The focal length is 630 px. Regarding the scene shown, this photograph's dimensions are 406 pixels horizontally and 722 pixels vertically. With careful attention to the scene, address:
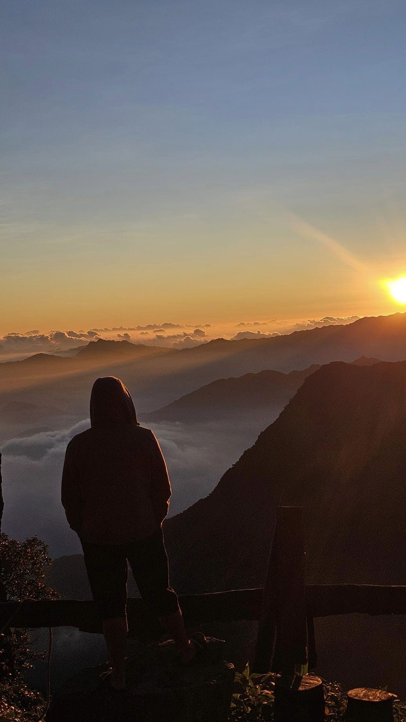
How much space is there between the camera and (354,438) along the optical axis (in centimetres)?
6624

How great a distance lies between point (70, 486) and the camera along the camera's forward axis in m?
5.10

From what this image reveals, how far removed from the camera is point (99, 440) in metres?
5.10

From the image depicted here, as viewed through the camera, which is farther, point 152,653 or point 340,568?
point 340,568

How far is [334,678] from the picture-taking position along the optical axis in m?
43.5

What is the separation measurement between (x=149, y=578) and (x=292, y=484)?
64.5 meters

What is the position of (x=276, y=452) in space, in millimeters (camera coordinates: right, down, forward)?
(8765, 10879, 74879)

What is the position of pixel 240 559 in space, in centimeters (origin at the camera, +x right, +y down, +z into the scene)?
(392, 2072, 6566)

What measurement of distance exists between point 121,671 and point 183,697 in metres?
0.57

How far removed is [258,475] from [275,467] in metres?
2.63

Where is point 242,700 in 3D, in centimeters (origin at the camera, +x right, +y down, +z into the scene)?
(33, 285, 529)

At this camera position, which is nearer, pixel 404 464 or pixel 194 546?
pixel 404 464

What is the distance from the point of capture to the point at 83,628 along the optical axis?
5.83 metres

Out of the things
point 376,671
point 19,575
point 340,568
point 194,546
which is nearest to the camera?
point 19,575

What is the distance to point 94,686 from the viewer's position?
16.6 ft

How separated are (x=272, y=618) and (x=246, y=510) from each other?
2710 inches

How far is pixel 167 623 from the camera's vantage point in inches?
196

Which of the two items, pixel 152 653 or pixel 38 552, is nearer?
pixel 152 653

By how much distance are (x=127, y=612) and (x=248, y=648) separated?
47801mm

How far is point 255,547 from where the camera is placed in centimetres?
6469

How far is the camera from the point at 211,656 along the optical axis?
504cm

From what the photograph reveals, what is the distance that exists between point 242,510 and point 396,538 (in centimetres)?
2301

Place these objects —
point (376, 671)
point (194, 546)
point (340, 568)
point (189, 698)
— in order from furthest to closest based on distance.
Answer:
point (194, 546) → point (340, 568) → point (376, 671) → point (189, 698)
